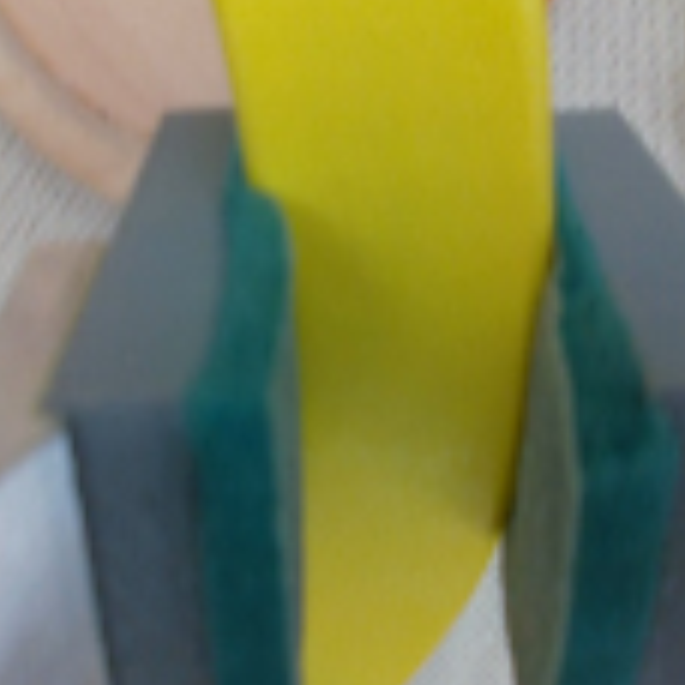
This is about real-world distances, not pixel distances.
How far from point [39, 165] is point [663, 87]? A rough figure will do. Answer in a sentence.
Taking depth into account, point [663, 87] and point [39, 165] are 14 cm apart.
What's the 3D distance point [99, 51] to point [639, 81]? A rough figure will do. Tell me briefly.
Straight-line distance, point [99, 51] to point [639, 81]: 11 cm.
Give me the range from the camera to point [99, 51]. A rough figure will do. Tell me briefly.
Point [99, 51] appears at a camera distance of 15 cm.
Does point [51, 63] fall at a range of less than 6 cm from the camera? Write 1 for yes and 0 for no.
0
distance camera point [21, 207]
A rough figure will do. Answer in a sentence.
From the viewpoint of this photo, point [21, 207] is 16 cm away.
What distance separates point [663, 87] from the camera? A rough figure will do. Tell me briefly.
In camera coordinates, point [663, 87] has a depth of 16 cm.
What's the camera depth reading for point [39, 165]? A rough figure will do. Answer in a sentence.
From where the picture was taken, point [39, 165] is about 16 cm away.
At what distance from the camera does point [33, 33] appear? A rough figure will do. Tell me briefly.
The camera sees point [33, 33] at a depth of 15 cm.
